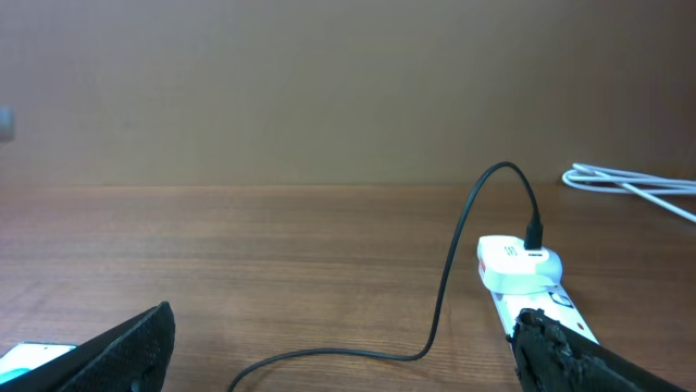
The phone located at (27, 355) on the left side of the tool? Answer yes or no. yes
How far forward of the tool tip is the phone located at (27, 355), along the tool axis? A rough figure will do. ~15 cm
